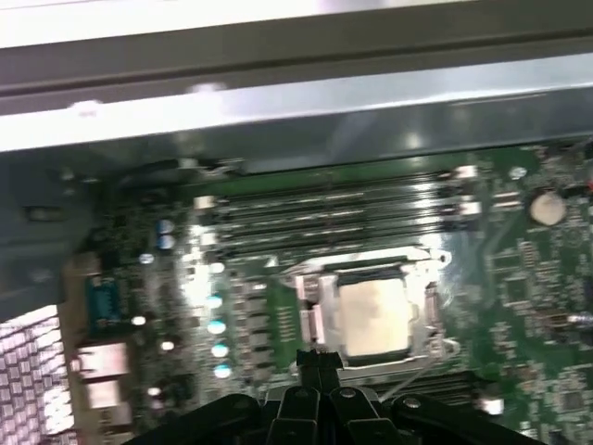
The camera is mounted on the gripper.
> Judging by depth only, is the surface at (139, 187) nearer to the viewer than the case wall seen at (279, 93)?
nope
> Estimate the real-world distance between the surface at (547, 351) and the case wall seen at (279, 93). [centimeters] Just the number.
25.0
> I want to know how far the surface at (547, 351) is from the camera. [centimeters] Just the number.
23.0
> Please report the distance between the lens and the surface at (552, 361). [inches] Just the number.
9.1
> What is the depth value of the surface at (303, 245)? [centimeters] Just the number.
22.2
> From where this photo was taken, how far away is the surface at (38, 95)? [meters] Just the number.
0.069
